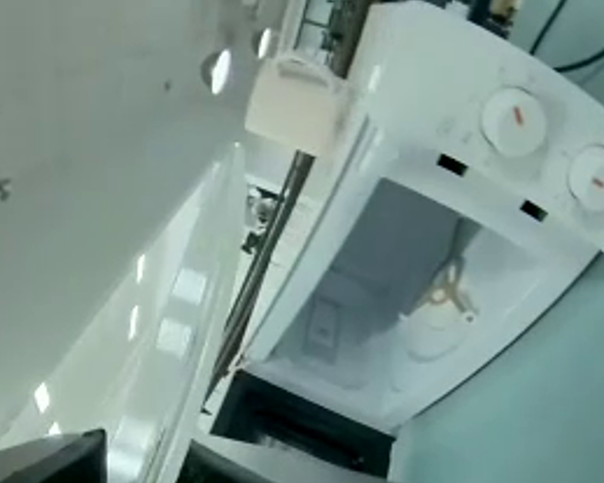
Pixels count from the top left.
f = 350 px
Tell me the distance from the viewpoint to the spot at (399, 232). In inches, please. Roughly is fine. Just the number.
24

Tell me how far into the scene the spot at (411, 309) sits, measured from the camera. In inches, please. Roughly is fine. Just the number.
22

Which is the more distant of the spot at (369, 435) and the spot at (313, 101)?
spot at (369, 435)

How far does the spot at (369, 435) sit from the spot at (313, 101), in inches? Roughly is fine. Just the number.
16

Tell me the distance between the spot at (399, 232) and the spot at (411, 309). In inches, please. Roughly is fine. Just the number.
5

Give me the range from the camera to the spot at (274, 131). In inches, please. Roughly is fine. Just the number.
15

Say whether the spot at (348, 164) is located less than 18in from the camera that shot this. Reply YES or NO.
YES

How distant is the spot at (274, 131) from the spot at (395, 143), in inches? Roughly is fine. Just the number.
6

